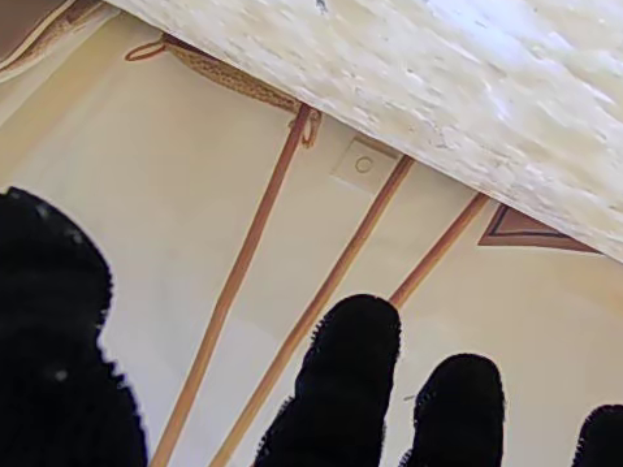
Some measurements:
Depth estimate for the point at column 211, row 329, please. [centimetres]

59.2 centimetres

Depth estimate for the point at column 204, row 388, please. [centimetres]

57.7 centimetres

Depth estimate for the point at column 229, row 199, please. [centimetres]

62.9 centimetres

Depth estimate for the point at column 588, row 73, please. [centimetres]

26.2 centimetres

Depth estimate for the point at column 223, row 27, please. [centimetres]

51.2 centimetres

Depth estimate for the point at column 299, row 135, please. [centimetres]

63.0 centimetres

